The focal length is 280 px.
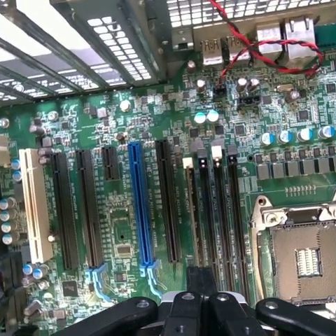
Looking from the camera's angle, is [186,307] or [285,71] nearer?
[186,307]

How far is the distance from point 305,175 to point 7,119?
0.234m

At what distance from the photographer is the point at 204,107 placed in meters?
0.205

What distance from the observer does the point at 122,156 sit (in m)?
0.214

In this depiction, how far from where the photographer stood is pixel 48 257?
0.699 feet

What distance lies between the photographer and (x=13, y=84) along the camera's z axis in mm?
186

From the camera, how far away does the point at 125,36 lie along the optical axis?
0.133 metres

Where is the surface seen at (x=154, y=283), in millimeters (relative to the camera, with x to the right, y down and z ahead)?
(-9, 84, 199)

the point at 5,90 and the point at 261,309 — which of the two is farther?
the point at 5,90

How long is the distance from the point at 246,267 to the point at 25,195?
173mm

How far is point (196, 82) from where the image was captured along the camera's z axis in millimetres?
205

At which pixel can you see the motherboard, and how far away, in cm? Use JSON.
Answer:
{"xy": [129, 231], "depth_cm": 21.3}

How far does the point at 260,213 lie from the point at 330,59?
12.2 cm

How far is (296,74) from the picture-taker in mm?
196

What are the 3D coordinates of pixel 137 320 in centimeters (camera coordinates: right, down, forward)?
(-1.0, 4.8, 8.6)

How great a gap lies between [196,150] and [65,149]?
0.103 meters

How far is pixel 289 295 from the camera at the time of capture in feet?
0.641

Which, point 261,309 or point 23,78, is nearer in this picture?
point 261,309
